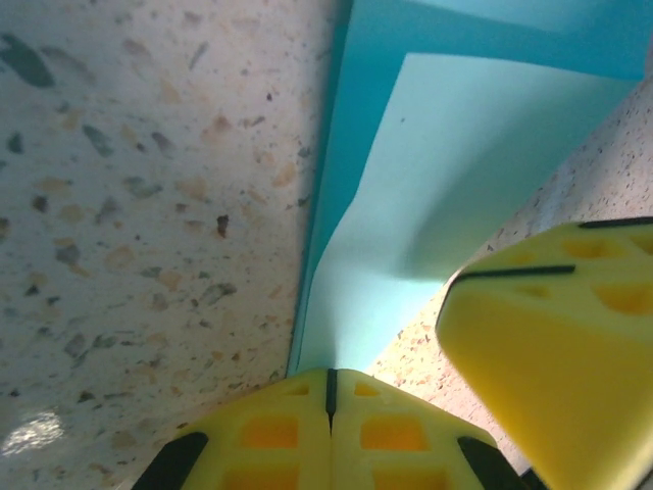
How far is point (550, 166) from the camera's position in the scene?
0.363 ft

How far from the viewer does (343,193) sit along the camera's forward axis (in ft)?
0.22

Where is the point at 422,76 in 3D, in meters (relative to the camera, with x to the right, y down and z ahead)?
(0.016, -0.028, 0.065)

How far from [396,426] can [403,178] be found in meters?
0.04

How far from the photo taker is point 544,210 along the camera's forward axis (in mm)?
125

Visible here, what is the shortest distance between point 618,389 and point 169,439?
0.243 ft

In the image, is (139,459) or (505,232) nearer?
(139,459)

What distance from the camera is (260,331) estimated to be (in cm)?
7.5

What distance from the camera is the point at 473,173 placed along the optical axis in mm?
88

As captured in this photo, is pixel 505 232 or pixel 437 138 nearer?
pixel 437 138

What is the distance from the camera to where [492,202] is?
0.327ft

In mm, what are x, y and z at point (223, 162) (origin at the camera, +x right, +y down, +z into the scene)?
(-14, -11, 56)

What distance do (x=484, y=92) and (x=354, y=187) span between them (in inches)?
1.34

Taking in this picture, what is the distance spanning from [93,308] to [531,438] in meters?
0.07

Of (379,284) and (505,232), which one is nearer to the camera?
(379,284)

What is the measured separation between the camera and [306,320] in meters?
0.08

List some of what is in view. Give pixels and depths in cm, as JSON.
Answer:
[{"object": "paper", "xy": [439, 194], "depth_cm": 8.3}]

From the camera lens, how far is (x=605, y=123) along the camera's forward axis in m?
0.12
